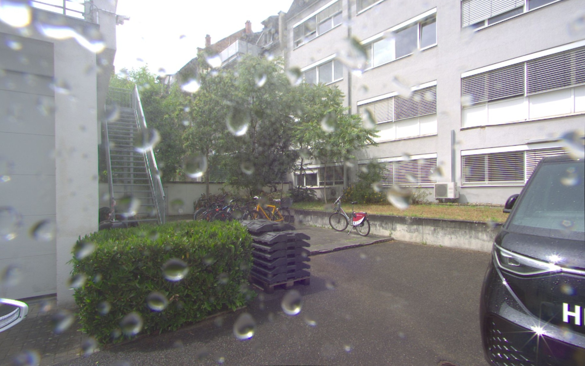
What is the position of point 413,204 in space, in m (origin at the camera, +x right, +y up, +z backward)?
(5.06, -0.64, -12.59)

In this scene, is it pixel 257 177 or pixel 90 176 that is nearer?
pixel 90 176

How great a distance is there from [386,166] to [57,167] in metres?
12.0

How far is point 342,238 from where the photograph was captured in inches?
340

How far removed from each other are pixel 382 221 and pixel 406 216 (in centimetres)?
73

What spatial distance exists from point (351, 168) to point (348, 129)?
4.19 metres

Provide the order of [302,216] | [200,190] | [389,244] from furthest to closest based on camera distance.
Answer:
[200,190] → [302,216] → [389,244]

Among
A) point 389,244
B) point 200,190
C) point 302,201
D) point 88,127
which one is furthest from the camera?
point 200,190

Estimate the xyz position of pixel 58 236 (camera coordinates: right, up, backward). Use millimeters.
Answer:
(-3785, -738, -4819)

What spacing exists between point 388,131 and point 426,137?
2059 millimetres

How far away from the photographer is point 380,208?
1118cm

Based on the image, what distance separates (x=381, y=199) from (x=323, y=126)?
4264 mm

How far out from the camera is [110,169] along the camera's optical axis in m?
7.94

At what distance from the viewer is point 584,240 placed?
6.69 ft

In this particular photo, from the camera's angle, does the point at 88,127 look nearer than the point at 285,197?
Yes

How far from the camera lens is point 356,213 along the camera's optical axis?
8964 millimetres

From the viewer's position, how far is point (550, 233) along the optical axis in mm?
2289

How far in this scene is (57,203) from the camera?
15.7ft

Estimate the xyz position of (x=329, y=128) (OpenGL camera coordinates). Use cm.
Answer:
(159, 252, -1305)

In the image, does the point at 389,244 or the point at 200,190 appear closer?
the point at 389,244

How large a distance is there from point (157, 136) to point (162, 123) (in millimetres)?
741

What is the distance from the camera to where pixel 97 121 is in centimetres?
451

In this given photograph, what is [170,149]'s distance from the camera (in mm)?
15593
